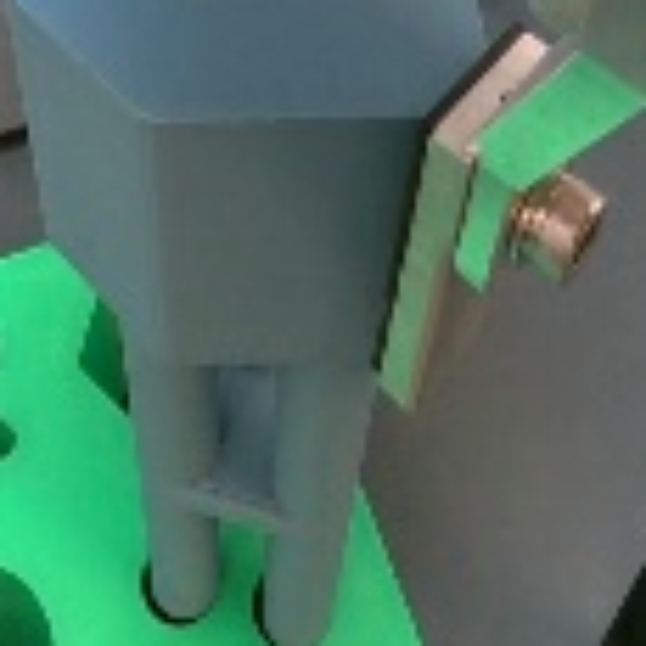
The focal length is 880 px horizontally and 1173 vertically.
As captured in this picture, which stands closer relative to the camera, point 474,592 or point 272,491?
point 272,491

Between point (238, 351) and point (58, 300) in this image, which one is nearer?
point (238, 351)

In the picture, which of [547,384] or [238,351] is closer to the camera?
[238,351]

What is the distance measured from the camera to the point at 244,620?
0.23 metres

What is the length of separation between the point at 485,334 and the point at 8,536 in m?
0.19

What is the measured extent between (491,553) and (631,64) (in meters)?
0.22

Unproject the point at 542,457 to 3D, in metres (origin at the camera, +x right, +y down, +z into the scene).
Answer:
(0.077, 0.036, 0.324)

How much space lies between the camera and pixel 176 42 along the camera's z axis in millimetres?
116

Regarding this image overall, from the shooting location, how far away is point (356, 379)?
0.15m

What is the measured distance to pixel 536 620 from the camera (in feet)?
0.96

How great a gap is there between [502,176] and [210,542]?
117mm

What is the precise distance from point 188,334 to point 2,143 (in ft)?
0.96

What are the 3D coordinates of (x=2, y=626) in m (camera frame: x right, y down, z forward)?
(-0.096, 0.069, 0.253)

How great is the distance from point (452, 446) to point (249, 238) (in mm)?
212

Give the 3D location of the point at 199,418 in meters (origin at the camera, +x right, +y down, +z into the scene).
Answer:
(-0.024, 0.014, 0.166)

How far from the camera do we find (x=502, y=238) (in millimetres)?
111

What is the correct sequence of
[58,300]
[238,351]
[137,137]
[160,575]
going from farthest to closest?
[58,300] > [160,575] > [238,351] > [137,137]

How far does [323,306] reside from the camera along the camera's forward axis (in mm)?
133

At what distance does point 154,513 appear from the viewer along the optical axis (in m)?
0.19

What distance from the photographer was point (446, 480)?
31.6 cm

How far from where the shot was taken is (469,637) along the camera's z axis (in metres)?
0.29

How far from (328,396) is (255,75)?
0.05 m

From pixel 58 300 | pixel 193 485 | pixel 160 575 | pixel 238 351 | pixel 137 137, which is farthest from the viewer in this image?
pixel 58 300
